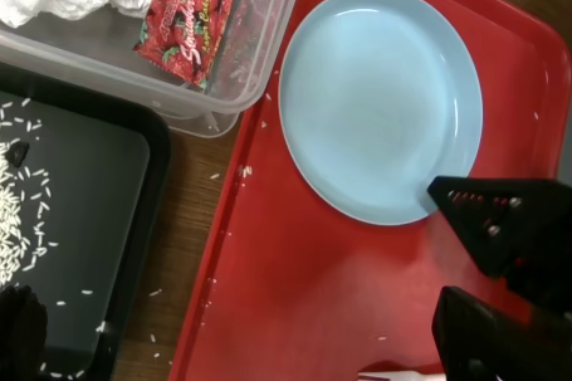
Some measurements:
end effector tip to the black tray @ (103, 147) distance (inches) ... 8
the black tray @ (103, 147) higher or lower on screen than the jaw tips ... higher
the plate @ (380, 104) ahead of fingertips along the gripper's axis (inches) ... 10
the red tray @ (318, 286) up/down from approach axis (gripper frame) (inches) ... down 6
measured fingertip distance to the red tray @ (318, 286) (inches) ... 9
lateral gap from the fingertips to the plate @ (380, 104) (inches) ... right 4
